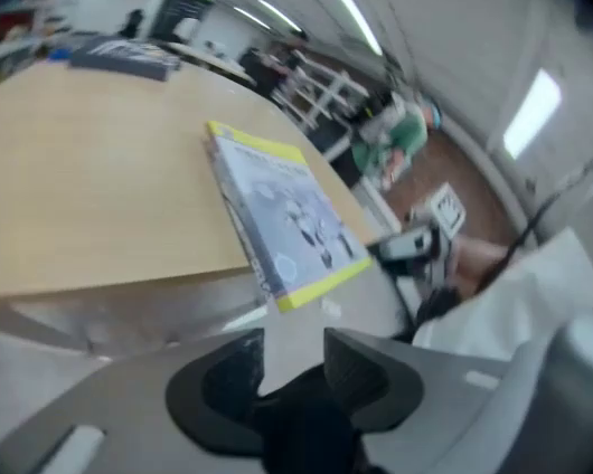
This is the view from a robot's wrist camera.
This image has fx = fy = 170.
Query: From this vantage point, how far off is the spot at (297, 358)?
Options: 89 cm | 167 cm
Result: 89 cm
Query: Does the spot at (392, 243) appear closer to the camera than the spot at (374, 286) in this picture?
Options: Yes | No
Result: Yes
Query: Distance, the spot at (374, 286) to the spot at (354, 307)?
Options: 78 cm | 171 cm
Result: 78 cm
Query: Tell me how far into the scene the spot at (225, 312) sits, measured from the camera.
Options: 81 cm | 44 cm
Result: 81 cm
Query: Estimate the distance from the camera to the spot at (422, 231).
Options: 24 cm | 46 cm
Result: 24 cm
